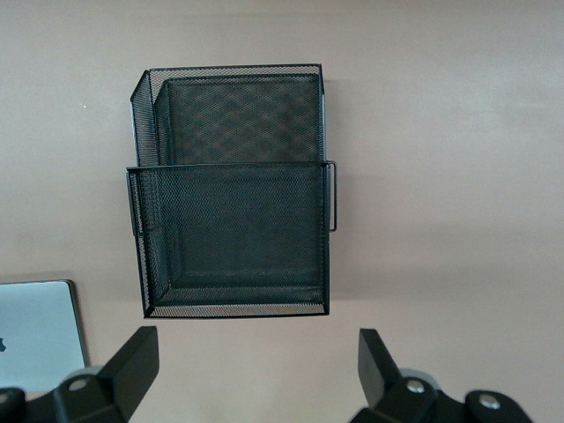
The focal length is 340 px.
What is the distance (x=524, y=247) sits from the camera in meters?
0.58

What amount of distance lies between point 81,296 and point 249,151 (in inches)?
15.78

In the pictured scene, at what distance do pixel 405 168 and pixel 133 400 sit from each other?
20.62 inches

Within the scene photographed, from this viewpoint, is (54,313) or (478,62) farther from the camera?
(54,313)

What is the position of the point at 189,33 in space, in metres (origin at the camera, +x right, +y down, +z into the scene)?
(-0.147, -0.280, 0.527)

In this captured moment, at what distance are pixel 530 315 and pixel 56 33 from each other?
923 mm

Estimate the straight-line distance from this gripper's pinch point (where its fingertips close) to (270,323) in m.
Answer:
0.47

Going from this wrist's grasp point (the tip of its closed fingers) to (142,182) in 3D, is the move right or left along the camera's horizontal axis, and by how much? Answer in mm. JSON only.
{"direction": "left", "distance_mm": 175}

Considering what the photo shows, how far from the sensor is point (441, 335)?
61.0 cm

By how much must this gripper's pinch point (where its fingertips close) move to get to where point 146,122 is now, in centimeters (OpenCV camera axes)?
(-17.6, -18.2, 29.7)

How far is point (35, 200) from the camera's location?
578 mm

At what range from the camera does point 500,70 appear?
52.9cm

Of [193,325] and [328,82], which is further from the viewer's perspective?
[193,325]

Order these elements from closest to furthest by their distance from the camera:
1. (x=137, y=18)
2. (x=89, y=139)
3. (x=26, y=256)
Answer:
(x=137, y=18)
(x=89, y=139)
(x=26, y=256)

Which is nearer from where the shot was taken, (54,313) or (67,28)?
(67,28)

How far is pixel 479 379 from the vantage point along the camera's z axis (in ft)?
2.05

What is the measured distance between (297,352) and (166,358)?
0.796 feet

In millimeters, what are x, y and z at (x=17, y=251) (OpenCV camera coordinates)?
(-470, 68, 595)

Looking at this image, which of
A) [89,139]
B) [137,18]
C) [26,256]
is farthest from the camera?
[26,256]

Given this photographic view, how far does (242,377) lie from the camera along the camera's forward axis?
0.63 meters

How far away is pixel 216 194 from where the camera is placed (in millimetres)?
565

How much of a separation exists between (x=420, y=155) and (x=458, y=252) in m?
0.18

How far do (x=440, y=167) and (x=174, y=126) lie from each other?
1.441 ft

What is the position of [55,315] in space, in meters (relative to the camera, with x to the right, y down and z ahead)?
(-0.413, 0.184, 0.608)

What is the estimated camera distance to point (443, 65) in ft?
1.74

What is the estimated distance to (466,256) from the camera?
58.3cm

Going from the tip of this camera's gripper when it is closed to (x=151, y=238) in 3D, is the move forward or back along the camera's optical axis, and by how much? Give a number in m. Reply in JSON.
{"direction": "forward", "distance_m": 0.309}
